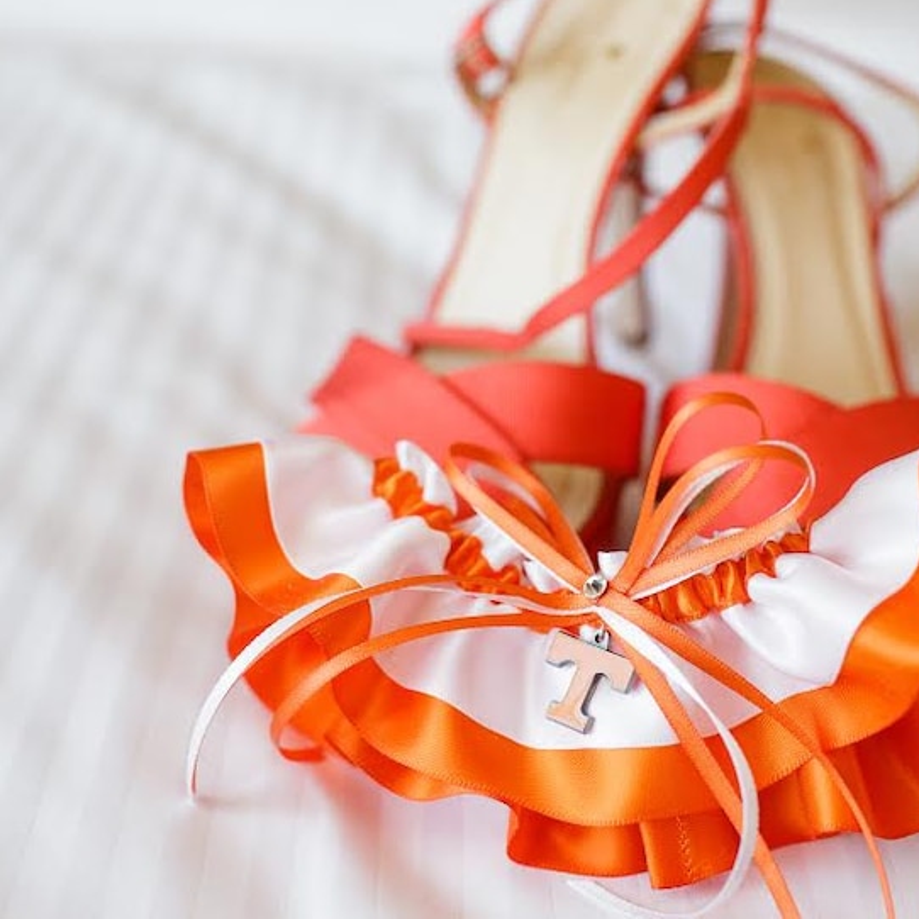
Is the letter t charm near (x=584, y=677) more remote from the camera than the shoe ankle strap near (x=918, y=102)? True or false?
False.
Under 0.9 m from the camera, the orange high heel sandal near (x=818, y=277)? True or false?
True.
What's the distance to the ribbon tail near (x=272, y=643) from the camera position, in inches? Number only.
15.6
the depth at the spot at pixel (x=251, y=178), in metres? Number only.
0.590
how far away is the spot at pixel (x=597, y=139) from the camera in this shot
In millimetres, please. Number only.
561
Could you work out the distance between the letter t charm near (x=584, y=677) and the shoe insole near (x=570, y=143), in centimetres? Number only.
21.0
